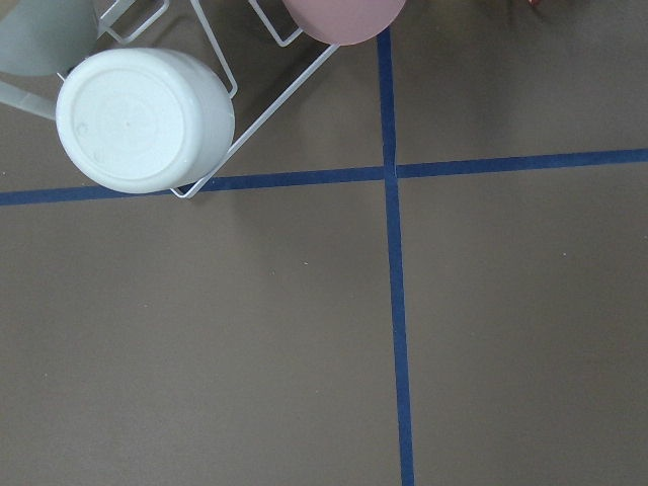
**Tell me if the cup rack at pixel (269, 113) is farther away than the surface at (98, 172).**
Yes

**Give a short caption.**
Dishes on a wire rack above a blue-taped surface

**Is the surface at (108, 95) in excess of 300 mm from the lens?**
No

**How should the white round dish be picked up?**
Grip its sides gently and lift it clear of the wires

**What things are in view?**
White wire rack, cups or bowls, blue tape, brownish-grey surface

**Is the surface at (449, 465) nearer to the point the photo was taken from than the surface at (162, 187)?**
No

